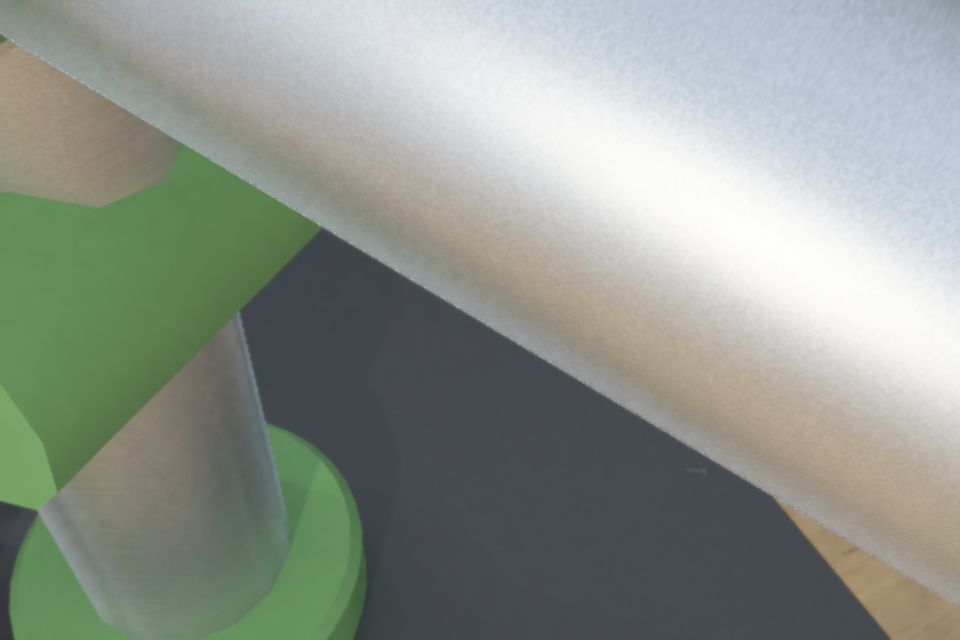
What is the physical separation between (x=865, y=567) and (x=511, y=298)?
114.8cm

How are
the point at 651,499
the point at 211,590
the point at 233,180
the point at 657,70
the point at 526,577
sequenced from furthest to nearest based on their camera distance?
the point at 651,499, the point at 526,577, the point at 211,590, the point at 233,180, the point at 657,70

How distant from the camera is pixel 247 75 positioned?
0.118 metres

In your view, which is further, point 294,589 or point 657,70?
point 294,589

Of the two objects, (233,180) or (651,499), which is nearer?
(233,180)

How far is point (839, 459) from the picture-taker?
113 millimetres

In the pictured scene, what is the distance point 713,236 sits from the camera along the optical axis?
105mm

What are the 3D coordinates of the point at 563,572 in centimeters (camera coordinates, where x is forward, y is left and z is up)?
(39.2, -3.4, -10.4)

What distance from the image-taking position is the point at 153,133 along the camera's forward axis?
0.198 metres

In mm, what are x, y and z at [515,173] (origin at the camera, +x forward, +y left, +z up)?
(111, -4, 17)

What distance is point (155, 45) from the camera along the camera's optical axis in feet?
0.399

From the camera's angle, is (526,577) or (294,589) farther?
(526,577)

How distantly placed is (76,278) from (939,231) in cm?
15.9

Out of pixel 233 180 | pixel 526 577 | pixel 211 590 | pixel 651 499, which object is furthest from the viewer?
pixel 651 499

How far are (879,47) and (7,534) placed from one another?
0.400 m

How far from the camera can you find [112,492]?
263 mm

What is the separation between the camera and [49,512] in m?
0.281

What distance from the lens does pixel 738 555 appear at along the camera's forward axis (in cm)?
39.9

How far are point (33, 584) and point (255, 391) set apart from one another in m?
0.123

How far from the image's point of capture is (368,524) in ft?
1.330

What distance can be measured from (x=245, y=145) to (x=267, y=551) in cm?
23.3

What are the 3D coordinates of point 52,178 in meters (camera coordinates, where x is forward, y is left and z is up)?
(0.187, 0.084, 0.028)

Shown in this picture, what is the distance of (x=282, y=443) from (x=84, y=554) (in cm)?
10.9
